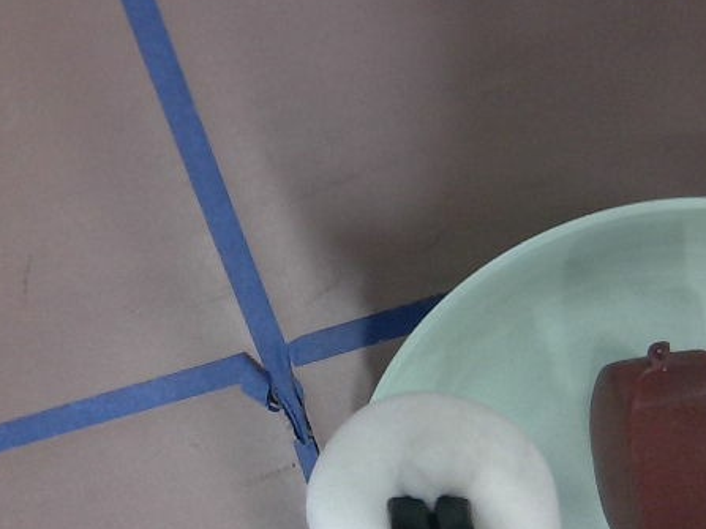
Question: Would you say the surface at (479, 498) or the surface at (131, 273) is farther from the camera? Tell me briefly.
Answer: Looks like the surface at (131, 273).

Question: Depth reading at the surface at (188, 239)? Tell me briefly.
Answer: About 24.0 centimeters from the camera.

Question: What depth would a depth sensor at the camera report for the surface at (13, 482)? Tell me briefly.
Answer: It's 26.3 centimeters away.

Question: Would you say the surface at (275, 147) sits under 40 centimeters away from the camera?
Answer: Yes.

